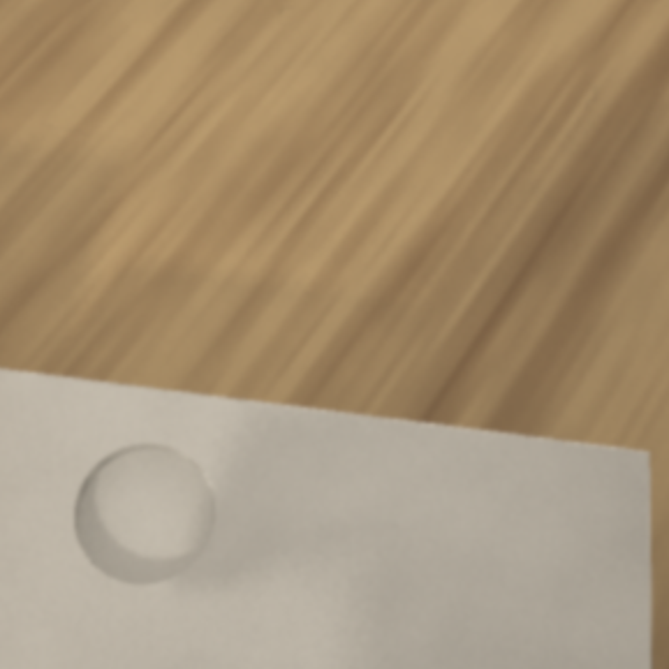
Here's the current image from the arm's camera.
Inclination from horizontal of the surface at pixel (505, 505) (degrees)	0
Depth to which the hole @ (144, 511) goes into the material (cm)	0.4
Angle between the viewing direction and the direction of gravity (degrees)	22
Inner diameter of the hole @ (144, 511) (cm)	2.3
